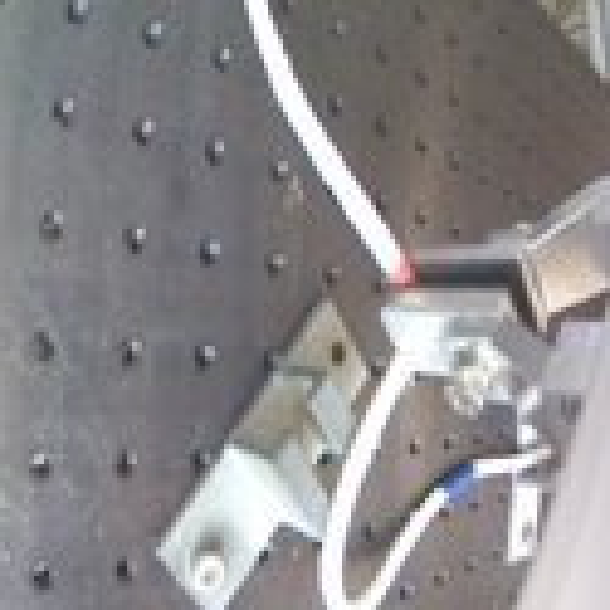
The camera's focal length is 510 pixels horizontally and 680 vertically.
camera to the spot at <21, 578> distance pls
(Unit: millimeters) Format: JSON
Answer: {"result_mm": 120}
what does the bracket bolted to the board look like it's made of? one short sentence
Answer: It looks like it's made of bare, silvery metal.
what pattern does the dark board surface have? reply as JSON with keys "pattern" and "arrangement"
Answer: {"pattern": "small round holes", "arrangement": "regular grid"}
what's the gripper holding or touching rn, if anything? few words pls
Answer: looks like a white cable
